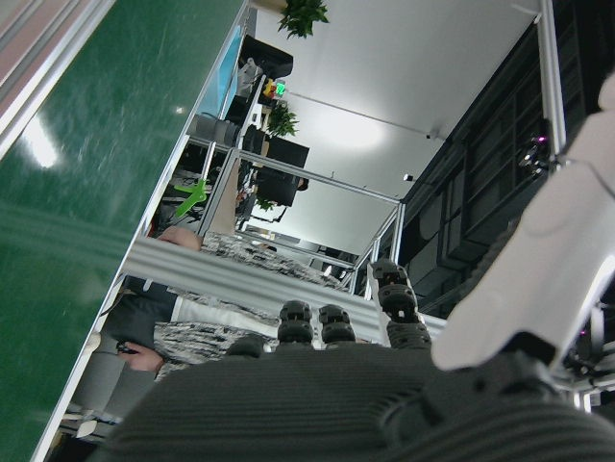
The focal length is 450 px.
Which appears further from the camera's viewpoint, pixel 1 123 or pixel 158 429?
pixel 1 123

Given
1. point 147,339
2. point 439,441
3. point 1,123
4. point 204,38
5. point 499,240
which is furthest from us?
point 147,339

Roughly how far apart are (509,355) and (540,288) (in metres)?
0.01

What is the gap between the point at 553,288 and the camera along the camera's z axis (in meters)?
0.08

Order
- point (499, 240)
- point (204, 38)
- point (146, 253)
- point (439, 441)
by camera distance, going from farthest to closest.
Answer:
point (146, 253), point (204, 38), point (499, 240), point (439, 441)

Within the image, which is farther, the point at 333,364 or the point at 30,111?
the point at 30,111

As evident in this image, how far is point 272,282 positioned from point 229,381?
63.2cm

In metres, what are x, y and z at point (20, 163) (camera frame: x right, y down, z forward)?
(-0.172, -0.043, 0.266)

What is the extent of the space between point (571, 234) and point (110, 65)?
354 mm

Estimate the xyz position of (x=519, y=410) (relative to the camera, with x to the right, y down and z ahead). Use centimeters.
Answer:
(3.4, 2.8, 7.2)

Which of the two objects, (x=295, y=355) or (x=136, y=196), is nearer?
(x=295, y=355)

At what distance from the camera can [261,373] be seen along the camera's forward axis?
0.10 m

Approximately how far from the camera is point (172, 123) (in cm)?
54.2

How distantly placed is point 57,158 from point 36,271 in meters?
0.08

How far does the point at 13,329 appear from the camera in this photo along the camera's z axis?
30.5 centimetres

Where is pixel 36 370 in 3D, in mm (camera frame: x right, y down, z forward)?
(-217, 108, 354)

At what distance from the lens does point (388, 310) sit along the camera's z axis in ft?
0.67

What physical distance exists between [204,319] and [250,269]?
2.446ft

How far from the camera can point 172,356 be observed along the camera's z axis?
4.647 feet

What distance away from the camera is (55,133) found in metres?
0.29

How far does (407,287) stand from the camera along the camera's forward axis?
21.1cm

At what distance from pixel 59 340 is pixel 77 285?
0.157ft

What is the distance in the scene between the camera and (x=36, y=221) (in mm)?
298
